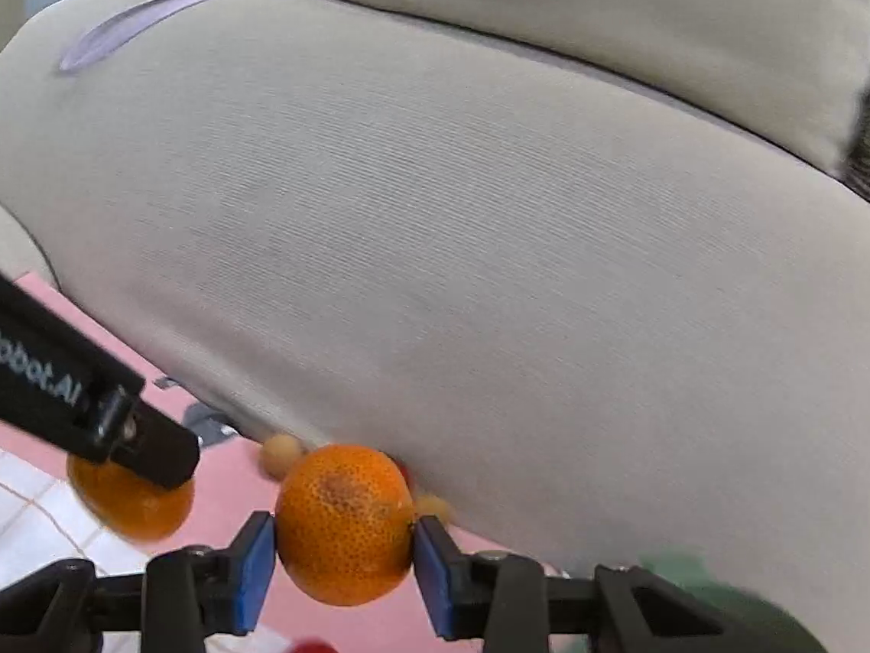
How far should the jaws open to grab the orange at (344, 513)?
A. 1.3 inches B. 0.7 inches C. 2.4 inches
A. 1.3 inches
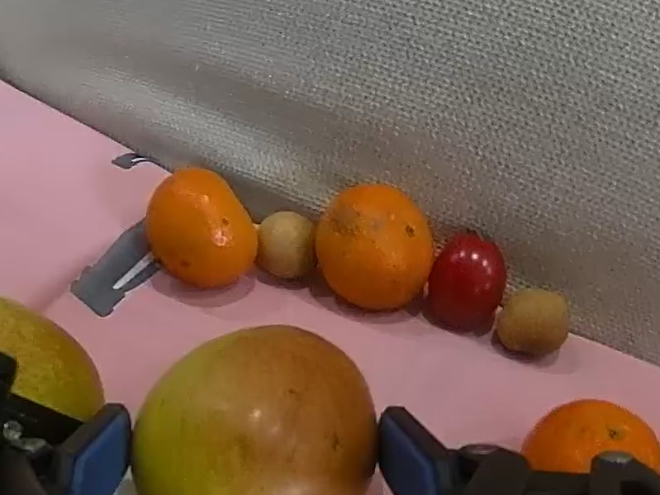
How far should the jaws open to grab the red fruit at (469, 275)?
1.1 inches
